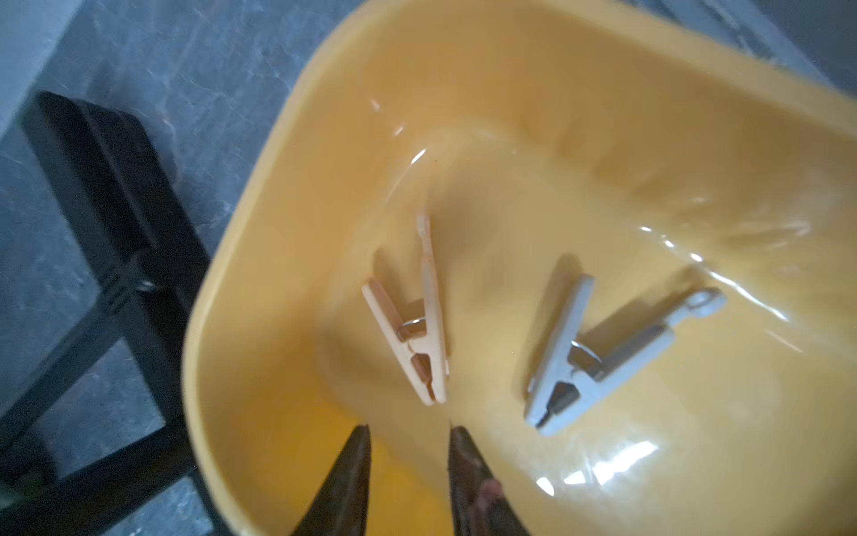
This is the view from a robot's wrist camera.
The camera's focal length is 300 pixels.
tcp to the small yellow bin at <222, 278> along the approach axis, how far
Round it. Around 3 centimeters.
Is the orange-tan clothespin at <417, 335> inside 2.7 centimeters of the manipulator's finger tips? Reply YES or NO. NO.
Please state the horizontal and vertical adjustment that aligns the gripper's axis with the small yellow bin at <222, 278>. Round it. Left by 7 centimeters / up by 4 centimeters.
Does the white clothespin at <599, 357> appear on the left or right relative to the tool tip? Right.
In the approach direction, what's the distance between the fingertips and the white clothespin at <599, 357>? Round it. Around 3 centimeters.
